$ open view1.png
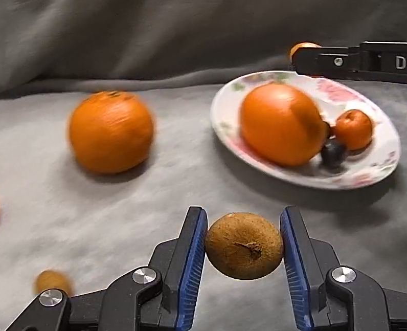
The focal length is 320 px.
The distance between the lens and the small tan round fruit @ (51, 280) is 15.8 cm.
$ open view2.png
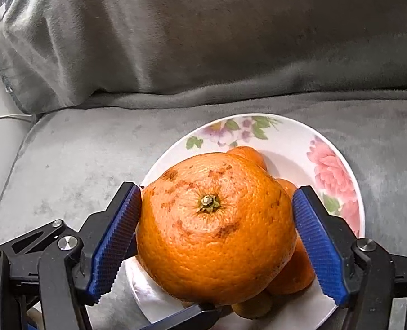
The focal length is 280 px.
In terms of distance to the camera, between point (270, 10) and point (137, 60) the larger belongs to point (137, 60).
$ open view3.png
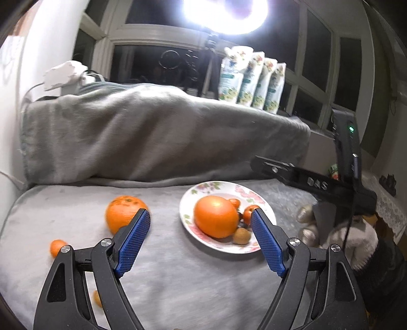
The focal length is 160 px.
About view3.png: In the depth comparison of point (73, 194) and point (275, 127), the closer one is point (73, 194).
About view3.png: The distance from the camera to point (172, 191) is 33.5 cm.
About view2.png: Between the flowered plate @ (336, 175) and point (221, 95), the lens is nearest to the flowered plate @ (336, 175).
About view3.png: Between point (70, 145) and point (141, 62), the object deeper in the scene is point (141, 62).
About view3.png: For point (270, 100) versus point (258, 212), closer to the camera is point (258, 212).
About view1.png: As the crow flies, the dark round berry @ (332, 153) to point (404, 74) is 14.1 cm.
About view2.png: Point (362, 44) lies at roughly 16.4 cm from the camera.
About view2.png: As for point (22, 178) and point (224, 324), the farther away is point (22, 178).
